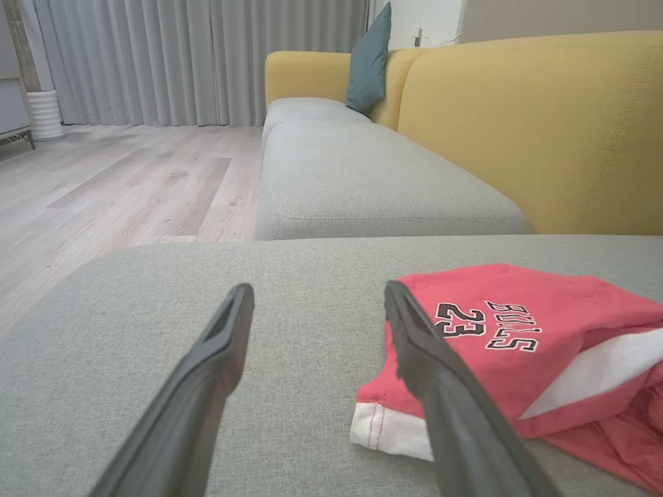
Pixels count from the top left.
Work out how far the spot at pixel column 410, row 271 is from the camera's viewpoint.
15.1 in
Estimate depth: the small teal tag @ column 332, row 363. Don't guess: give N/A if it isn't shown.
N/A
